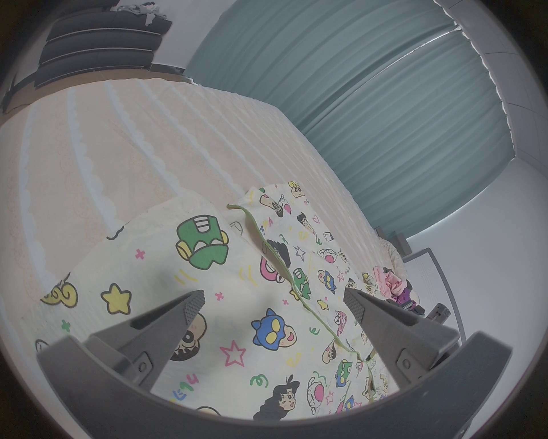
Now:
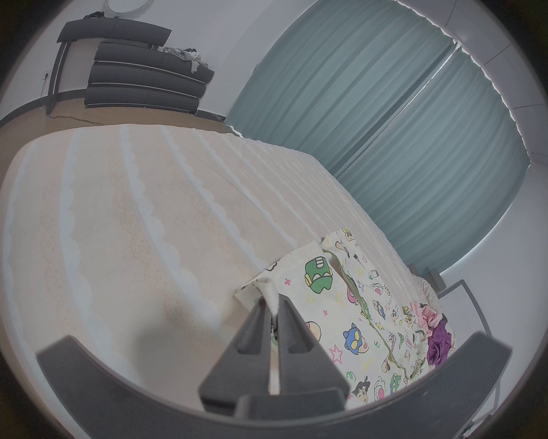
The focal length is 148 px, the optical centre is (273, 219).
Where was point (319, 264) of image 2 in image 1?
[202, 227]
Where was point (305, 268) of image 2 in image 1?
[177, 233]
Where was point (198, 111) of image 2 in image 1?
[153, 65]
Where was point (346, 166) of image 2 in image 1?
[316, 121]
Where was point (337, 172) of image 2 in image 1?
[306, 127]
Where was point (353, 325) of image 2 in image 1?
[269, 311]
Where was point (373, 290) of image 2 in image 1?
[321, 258]
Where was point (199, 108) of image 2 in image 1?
[153, 62]
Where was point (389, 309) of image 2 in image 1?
[343, 279]
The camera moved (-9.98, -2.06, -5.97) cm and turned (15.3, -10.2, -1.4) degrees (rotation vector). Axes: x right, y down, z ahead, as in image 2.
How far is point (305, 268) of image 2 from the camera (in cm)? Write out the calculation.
In image 1: (177, 233)
Lens distortion: too large to triangulate
Depth by eye ≈ 17.4 cm
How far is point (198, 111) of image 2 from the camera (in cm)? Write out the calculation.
In image 1: (153, 65)
Lens distortion: too large to triangulate
Depth by eye ≈ 139.6 cm
